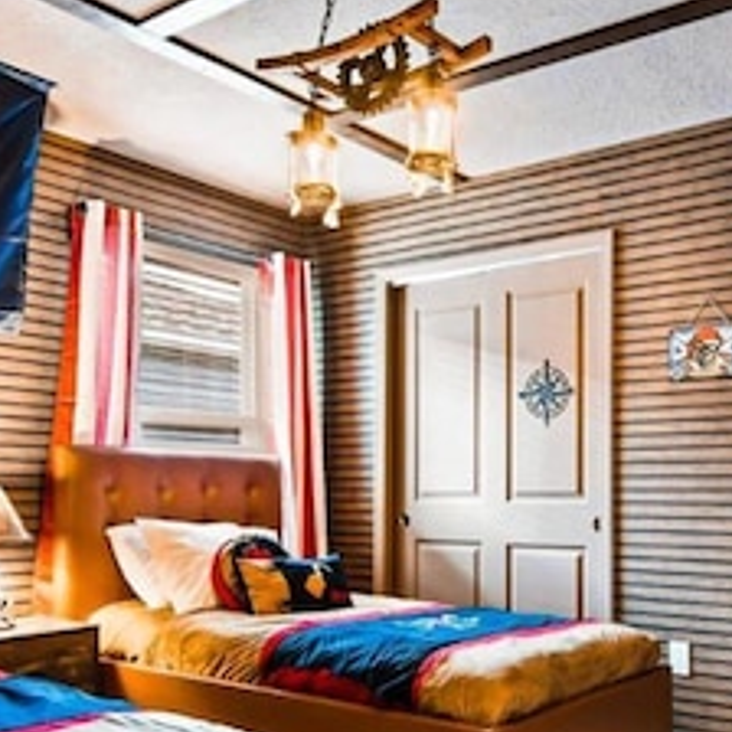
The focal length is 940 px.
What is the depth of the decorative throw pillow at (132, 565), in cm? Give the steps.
Edges: (120, 523), (150, 607)
Physical size ≈ 35.8 cm
Size in pixels = √((150 - 120)² + (607 - 523)²) = 89 px
Depth = focal length × physical size / size in pixels = 940 × 35.8 / 89 = 378.1 cm
